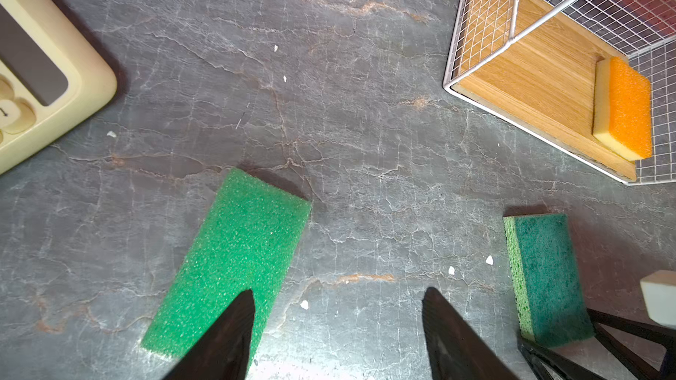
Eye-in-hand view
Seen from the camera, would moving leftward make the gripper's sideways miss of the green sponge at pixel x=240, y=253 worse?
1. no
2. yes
1. no
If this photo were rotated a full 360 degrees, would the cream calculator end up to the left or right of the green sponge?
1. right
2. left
2. left
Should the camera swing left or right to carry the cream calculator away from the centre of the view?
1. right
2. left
1. right
